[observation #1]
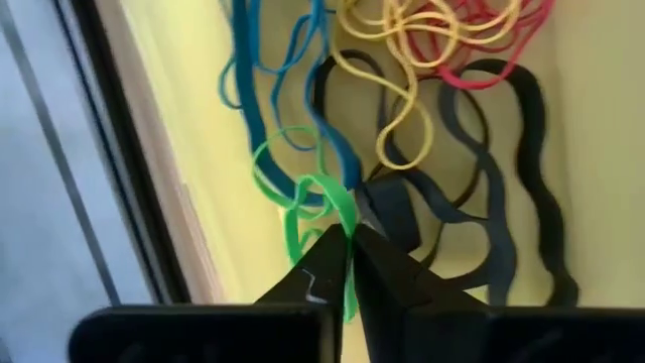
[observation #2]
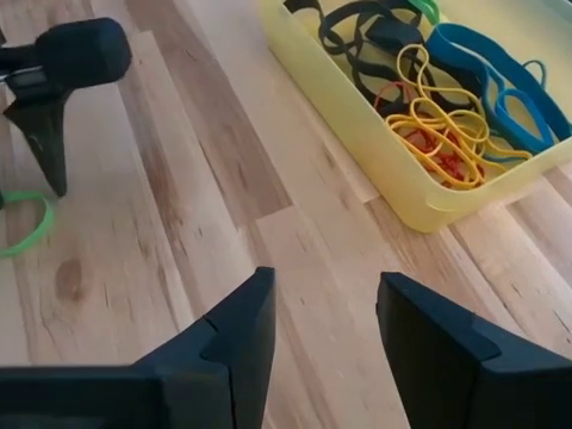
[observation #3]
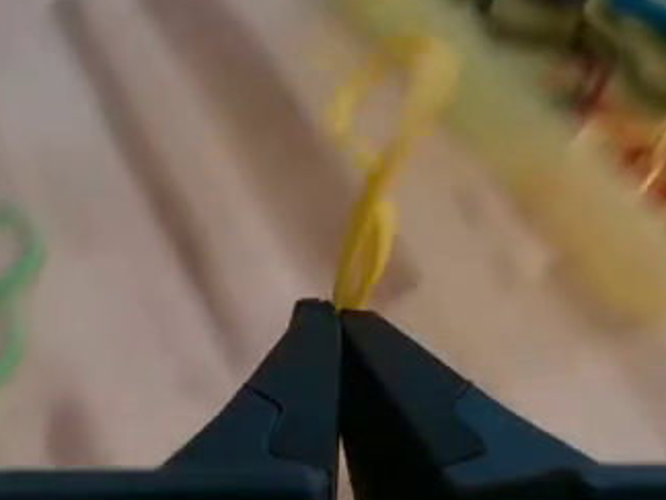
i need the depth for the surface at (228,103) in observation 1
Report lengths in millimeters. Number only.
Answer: 191
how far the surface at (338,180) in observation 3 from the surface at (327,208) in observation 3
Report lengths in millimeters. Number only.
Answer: 15
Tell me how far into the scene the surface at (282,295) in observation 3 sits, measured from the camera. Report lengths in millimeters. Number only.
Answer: 274
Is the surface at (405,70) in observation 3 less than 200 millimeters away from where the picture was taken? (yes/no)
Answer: no
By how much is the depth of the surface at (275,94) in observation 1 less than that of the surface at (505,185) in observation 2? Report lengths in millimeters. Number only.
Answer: 44
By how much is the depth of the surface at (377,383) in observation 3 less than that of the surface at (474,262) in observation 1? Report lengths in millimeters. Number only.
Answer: 110
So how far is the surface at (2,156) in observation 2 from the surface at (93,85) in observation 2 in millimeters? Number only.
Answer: 131
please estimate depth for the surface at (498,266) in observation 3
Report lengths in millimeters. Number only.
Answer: 287
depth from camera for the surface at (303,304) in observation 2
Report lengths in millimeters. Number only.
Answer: 237
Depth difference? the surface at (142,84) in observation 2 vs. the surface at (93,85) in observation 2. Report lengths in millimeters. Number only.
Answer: 110
